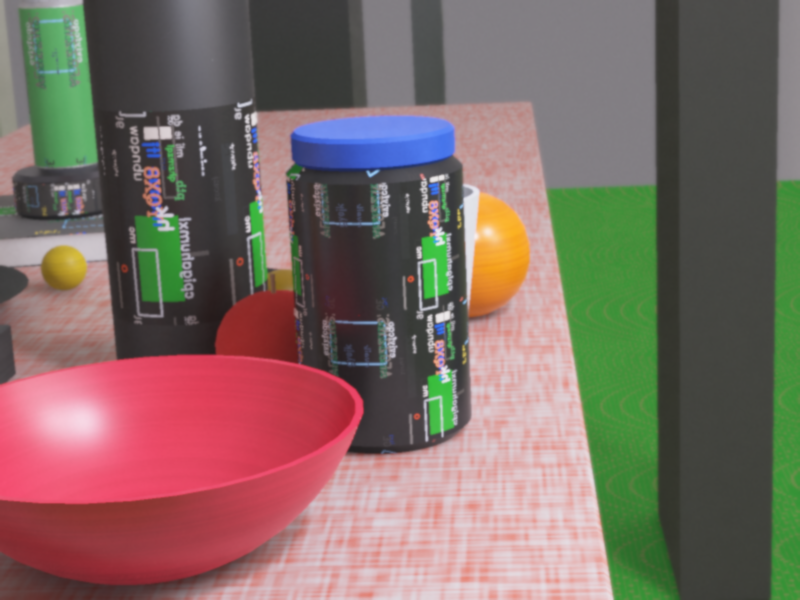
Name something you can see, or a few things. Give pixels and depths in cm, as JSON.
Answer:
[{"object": "can", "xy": [56, 194], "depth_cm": 122.3}, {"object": "jar", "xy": [383, 273], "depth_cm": 71.8}]

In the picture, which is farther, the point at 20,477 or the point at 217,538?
the point at 20,477

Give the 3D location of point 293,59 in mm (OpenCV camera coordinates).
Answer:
(-166, -376, 2442)

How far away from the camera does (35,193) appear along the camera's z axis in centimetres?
122.6

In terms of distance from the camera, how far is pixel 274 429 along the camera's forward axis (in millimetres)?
701

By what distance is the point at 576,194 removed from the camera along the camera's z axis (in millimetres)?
5143

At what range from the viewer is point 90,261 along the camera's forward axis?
3.891 ft

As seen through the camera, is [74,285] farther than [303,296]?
Yes

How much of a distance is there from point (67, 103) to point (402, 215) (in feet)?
1.923

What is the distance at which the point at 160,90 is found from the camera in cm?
80.8

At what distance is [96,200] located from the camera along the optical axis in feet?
4.055

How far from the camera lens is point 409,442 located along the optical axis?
74.0 centimetres

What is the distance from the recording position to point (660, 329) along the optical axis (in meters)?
2.347

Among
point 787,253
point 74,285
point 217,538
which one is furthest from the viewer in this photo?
point 787,253

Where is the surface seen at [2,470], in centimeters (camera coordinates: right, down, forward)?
(-17.2, 7.4, 67.5)

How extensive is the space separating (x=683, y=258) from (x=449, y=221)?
1372 mm

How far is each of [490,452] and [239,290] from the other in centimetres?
18.5

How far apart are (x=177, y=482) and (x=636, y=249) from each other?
145.72 inches
